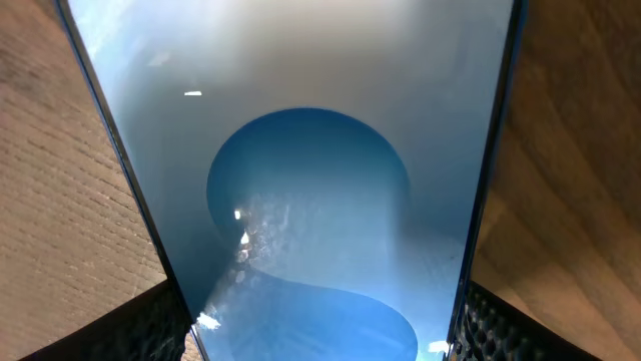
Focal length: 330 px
Distance between the point at (421, 320) and the point at (52, 217) please
Answer in inches.
Answer: 4
Distance between the point at (261, 240) and the point at (603, 49) please
Answer in inches.
Answer: 3
Distance between the point at (296, 331) and the point at (183, 161) please
Answer in inches.
Answer: 2
What depth would a depth sensor at the camera report for the point at (183, 161) (inches)?
Answer: 3
Depth reading at the point at (421, 320) (inches)?
Answer: 3
Estimate the distance between the camera and the point at (52, 217). Answer in inches.
Answer: 3
For this image, is the point at (603, 49) less than 1in away from the camera? Reply YES or NO.
Answer: NO.
Can you tell how far the point at (296, 331) is from the camera (inches)?
Answer: 3
